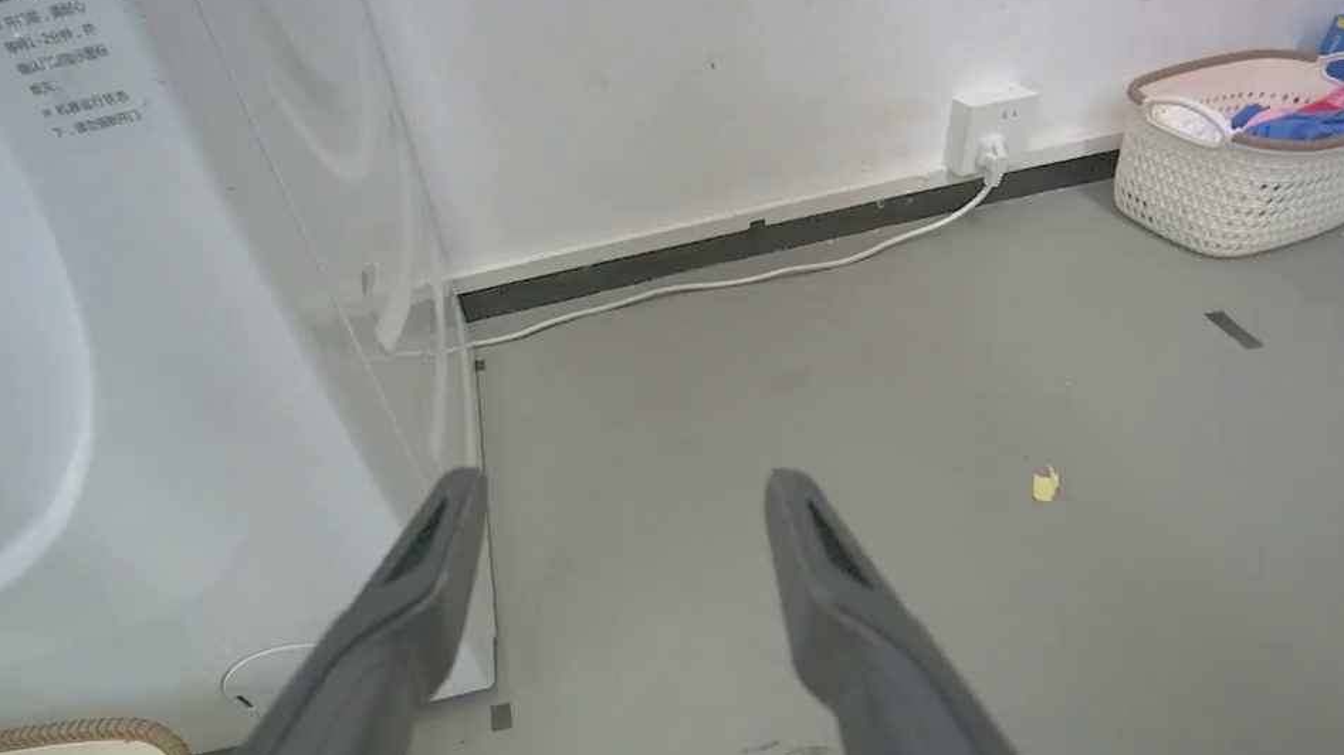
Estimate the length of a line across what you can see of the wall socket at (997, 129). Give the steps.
Real size ≈ 10.1 cm
Opposite edges: (948, 129), (1032, 129)
Size in pixels = 1032 - 948 = 84 px
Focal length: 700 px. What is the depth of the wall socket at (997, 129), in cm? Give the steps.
Depth = focal length × real size / size in pixels = 700 × 10.1 / 84 = 84.2 cm
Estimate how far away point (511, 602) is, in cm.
61.1
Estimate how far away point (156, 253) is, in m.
0.253
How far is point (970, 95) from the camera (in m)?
0.827
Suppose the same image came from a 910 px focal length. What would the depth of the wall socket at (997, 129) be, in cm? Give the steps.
Depth = focal length × real size / size in pixels = 910 × 10.1 / 84 = 109.4 cm
